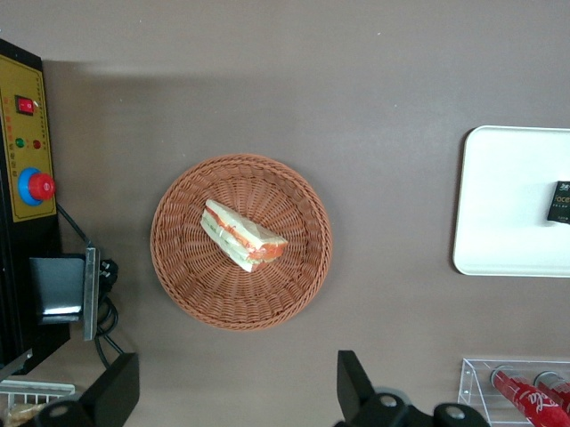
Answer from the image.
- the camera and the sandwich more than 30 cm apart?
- Yep.
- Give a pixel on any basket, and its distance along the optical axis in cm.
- (294, 284), 60 cm
